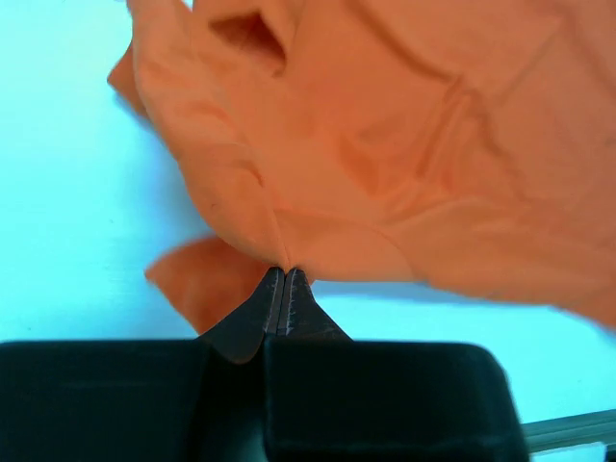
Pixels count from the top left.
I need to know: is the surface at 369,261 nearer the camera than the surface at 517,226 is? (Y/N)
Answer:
Y
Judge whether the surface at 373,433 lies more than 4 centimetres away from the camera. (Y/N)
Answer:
N
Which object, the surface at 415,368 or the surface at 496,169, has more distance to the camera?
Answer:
The surface at 496,169
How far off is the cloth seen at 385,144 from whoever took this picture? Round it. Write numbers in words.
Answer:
Thirty-two centimetres
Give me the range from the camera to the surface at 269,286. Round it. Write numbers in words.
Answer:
Twelve centimetres
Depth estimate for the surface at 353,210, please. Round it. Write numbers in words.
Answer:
Thirty-one centimetres
